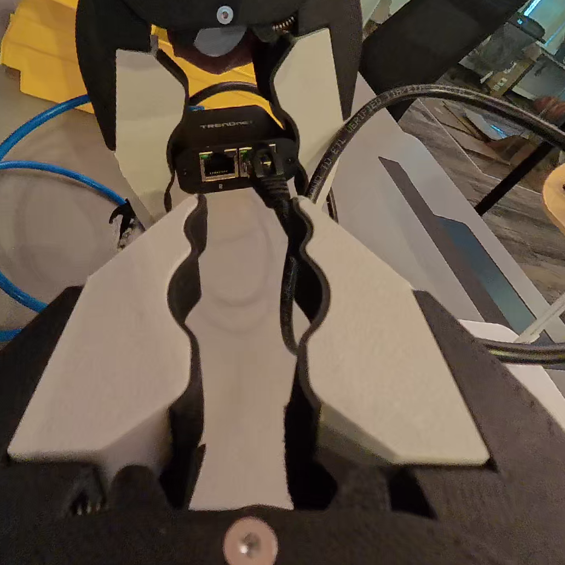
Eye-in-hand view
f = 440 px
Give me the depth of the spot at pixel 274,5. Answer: 14.9 cm
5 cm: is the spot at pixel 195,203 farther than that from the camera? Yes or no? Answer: yes
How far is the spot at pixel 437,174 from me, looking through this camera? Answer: 82.1 cm
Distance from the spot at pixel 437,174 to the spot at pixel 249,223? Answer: 51.1 cm
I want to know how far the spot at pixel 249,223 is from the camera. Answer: 44.4 cm
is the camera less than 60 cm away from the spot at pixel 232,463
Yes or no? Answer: yes
